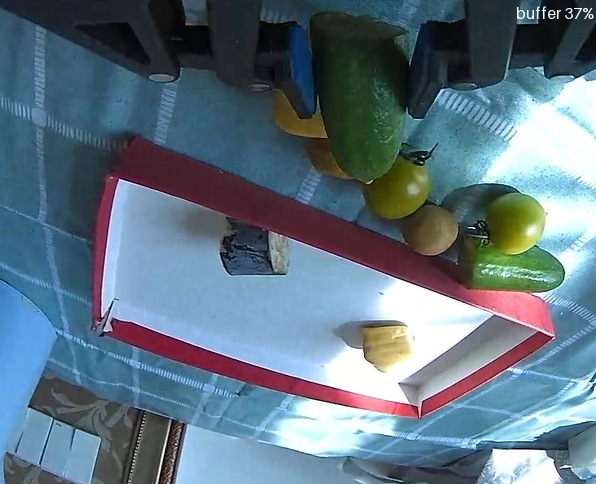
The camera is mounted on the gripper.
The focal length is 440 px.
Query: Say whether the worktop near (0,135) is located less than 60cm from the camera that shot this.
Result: Yes
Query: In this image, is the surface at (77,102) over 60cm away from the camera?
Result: No
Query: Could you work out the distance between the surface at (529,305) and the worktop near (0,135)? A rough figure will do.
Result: Approximately 40cm
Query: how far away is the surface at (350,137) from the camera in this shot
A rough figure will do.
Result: Approximately 14cm
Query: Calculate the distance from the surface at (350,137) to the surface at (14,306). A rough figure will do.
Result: Approximately 44cm
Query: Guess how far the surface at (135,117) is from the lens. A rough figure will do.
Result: Approximately 23cm
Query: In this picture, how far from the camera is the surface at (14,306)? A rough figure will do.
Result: Approximately 41cm
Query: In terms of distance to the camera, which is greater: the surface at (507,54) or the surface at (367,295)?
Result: The surface at (367,295)
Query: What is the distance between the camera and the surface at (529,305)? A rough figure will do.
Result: Approximately 29cm
